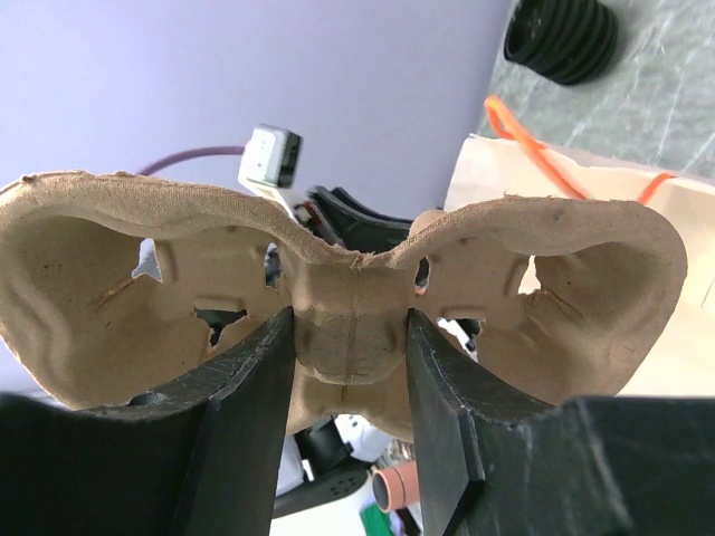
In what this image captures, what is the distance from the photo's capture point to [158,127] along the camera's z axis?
566mm

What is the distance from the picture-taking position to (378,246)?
31.6 centimetres

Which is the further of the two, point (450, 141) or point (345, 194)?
point (450, 141)

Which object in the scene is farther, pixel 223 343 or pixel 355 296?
pixel 223 343

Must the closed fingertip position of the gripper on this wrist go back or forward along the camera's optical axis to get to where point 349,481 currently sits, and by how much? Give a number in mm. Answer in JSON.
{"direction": "forward", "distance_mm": 377}

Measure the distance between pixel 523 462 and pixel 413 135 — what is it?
2.309 feet

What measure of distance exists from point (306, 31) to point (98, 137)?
299mm

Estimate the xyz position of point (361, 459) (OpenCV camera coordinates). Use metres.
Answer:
(-0.005, 0.233, 0.526)

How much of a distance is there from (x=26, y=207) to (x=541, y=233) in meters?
0.145

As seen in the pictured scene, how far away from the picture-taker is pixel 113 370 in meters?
0.163

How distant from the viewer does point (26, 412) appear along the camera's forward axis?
0.034 m

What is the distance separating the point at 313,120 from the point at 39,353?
1.779 ft

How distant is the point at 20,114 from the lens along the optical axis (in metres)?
0.510

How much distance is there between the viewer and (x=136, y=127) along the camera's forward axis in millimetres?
557

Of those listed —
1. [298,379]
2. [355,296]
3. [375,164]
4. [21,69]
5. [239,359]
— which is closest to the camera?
[239,359]

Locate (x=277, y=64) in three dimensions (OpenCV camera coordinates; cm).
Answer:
(-11.7, -26.8, 58.0)

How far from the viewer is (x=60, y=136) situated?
533 mm

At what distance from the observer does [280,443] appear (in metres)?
0.105

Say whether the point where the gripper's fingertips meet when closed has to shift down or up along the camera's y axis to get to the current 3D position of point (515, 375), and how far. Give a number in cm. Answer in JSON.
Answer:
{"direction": "down", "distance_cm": 2.4}

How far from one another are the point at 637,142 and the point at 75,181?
20.73 inches

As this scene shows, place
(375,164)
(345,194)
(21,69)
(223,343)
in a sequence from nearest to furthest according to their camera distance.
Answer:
(223,343), (345,194), (21,69), (375,164)

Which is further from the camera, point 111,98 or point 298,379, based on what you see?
point 111,98

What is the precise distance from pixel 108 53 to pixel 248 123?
0.579ft

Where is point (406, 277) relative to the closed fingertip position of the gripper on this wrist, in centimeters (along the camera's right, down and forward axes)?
(1.8, -1.5, -1.3)

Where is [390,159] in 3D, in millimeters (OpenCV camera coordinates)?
(40, -172, 707)

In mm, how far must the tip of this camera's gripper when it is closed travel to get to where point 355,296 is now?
18

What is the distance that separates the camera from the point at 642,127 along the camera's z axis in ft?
1.527
